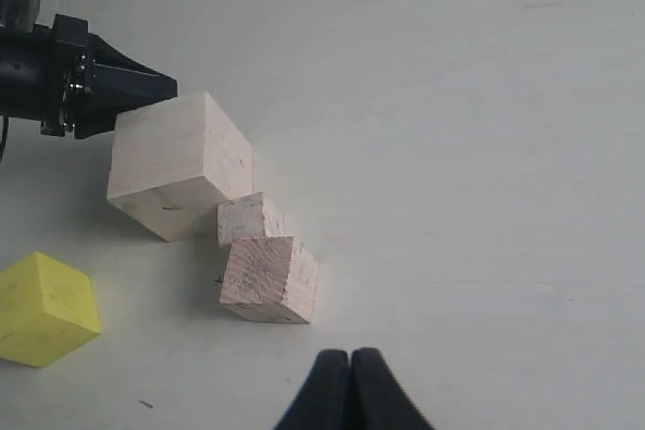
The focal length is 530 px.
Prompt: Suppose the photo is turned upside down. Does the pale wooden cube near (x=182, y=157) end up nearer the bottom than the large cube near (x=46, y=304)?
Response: yes

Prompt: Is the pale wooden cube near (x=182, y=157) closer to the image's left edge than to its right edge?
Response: yes

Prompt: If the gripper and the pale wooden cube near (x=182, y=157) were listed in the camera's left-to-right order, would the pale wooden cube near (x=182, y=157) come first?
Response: yes

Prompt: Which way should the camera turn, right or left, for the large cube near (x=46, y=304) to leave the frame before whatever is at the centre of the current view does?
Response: right

